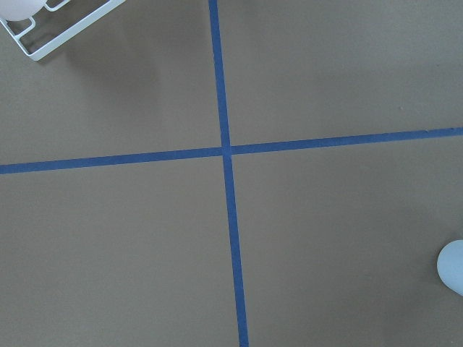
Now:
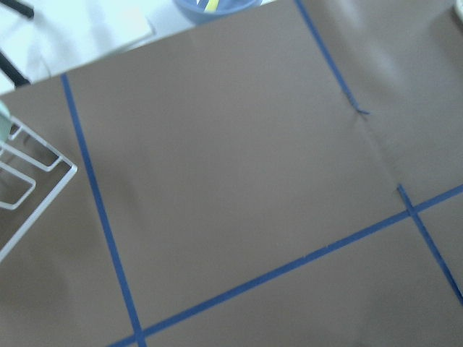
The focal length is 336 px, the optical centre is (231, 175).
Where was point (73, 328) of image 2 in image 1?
[157, 123]
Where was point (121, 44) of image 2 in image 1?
out of view
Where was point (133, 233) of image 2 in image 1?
[245, 42]
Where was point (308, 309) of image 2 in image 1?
[413, 185]
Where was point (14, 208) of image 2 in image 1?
out of view
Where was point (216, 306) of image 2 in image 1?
[316, 150]
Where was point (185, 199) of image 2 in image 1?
[314, 24]
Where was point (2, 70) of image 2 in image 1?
out of view
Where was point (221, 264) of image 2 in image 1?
[334, 109]
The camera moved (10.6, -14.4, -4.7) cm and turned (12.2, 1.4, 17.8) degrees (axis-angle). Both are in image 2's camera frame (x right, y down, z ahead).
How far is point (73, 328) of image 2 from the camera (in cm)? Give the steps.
Match in image 1: (157, 123)
Lens distortion: small
Without the rotation = (157, 123) rotated by (-12.2, -1.4, -17.8) degrees = (147, 220)
Parallax in y = 220 - 328 = -108 px
Pixels from centre = 220 - 175 = 45 px
Depth = (focal length · move down - pixels from centre · move ahead) / parallax = (336 · (-14.4) - 45 · (-4.7)) / (-108) = (-4838.4 - (-211.5)) / (-108) = -4626.9 / (-108) = 42.8 cm
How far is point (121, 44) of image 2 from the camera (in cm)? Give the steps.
Match in image 1: out of view, so can't triangulate
Estimated depth ≈ 66.0 cm
